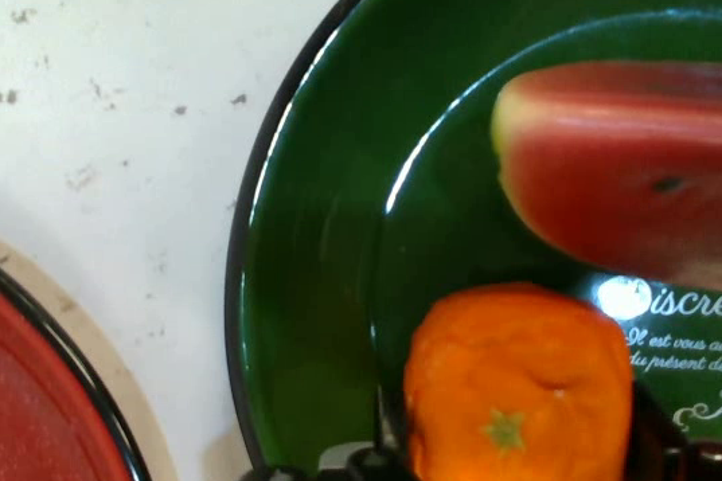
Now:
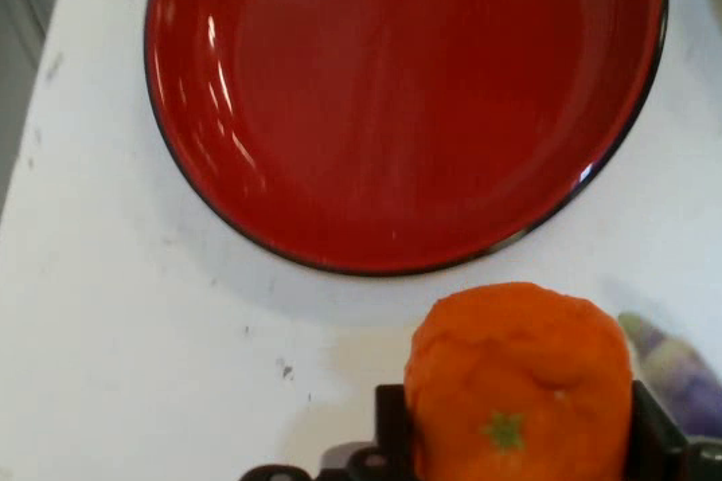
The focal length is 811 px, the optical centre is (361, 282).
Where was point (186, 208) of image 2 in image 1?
out of view
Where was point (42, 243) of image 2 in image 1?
out of view
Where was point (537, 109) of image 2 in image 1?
out of view
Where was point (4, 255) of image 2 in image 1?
out of view
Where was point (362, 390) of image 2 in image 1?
out of view
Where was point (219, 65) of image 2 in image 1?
out of view
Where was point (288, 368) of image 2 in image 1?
out of view
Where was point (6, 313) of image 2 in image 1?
out of view
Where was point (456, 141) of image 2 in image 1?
out of view
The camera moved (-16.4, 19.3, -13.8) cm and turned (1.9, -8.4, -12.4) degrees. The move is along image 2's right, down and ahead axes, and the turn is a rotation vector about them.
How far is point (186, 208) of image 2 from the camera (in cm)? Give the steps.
In image 1: out of view, so can't triangulate
Depth by eye ≈ 43.8 cm
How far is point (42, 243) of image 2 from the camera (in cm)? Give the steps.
In image 1: out of view, so can't triangulate
Depth by eye ≈ 46.0 cm
